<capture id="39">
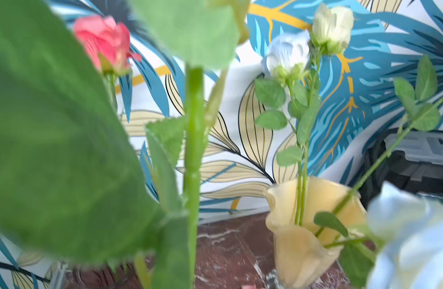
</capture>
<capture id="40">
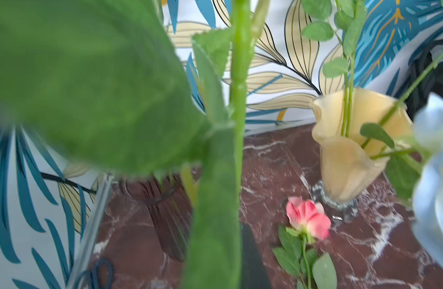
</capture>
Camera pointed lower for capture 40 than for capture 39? Yes
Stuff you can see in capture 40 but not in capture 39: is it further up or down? Down
